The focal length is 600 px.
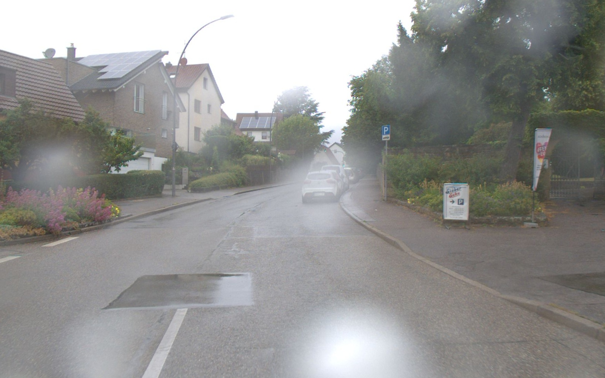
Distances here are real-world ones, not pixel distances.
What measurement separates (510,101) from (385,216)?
6.06 m

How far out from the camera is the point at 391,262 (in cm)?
1010

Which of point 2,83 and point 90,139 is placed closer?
point 90,139

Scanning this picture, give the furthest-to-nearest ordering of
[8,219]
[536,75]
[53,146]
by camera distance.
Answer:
[53,146] → [536,75] → [8,219]

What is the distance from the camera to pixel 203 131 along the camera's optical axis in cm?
6284

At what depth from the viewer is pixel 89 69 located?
46366 millimetres

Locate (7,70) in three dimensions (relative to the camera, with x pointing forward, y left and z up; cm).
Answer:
(3001, 1482, 569)

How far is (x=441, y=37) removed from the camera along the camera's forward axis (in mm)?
19847

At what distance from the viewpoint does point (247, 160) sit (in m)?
54.4

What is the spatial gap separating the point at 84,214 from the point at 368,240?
857cm

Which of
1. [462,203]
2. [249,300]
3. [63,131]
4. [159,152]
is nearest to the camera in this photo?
[249,300]

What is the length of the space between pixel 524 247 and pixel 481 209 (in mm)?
5230

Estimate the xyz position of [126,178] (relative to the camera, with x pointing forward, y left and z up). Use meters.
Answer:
(32.07, 9.44, 0.52)

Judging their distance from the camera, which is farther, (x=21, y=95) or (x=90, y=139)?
(x=21, y=95)

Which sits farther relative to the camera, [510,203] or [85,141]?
[85,141]

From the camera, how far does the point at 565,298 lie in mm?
6847

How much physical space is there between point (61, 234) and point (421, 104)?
59.3ft

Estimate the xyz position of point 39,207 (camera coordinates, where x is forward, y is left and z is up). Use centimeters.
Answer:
(1489, 654, -44)

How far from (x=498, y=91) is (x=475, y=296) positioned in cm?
1426

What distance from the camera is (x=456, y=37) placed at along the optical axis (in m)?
20.2

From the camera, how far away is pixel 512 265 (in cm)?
934

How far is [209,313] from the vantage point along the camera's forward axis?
267 inches

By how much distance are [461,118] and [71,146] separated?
18.7 meters
